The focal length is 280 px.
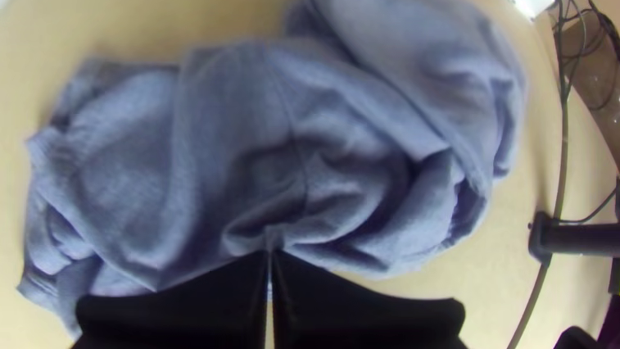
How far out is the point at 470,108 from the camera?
0.473 ft

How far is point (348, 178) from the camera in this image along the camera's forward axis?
126mm

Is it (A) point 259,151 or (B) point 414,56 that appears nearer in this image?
(A) point 259,151

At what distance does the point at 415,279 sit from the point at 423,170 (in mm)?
94

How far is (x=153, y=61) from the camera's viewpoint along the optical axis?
0.18 metres

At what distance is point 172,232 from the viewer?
0.12 meters

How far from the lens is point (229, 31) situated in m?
0.19

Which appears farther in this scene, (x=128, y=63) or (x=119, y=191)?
(x=128, y=63)

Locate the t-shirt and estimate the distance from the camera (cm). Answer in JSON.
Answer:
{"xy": [239, 145], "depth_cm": 13.0}

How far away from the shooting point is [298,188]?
12.3 cm

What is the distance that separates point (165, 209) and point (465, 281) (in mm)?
221

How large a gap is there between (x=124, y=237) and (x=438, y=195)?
15.9 cm

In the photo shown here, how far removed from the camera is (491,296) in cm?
19.5

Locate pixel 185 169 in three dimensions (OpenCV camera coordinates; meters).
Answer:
(-0.059, -0.002, 0.126)

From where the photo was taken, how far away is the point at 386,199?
0.429 feet

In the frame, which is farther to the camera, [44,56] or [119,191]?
[44,56]

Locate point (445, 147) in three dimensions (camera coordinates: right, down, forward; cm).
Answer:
(7.2, -1.5, 13.7)

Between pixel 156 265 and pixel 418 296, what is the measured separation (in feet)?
0.58
